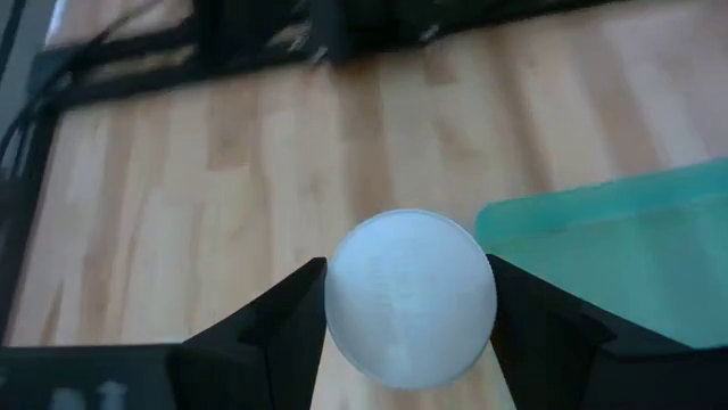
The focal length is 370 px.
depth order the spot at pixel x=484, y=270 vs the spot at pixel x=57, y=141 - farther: the spot at pixel x=57, y=141
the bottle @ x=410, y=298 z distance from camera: 0.087 metres
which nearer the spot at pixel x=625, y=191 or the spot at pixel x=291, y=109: the spot at pixel x=625, y=191
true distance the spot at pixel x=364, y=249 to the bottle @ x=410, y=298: 0.017 metres
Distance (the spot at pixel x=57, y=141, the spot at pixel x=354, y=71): 0.331 metres
